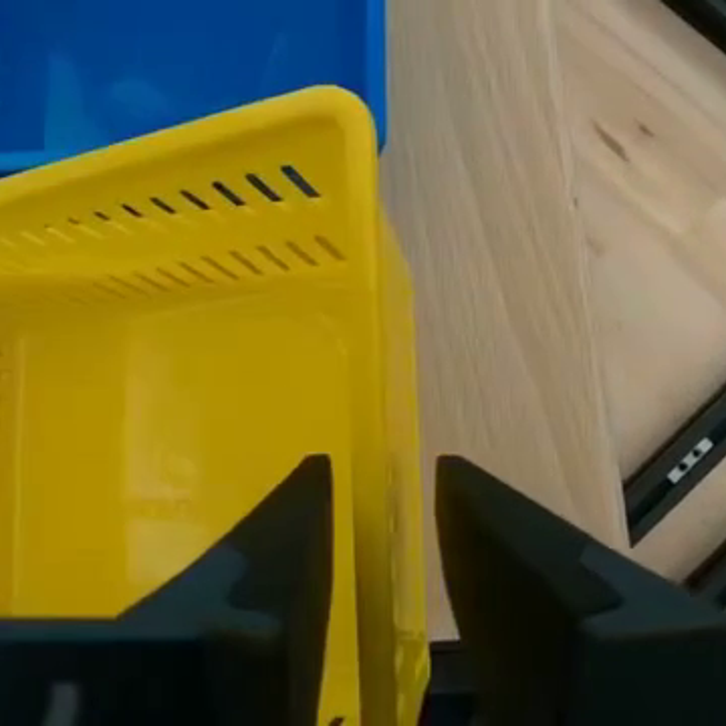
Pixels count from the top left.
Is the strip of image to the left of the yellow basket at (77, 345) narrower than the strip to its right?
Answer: Yes.
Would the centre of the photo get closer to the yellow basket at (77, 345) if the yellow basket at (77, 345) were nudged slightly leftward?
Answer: No.
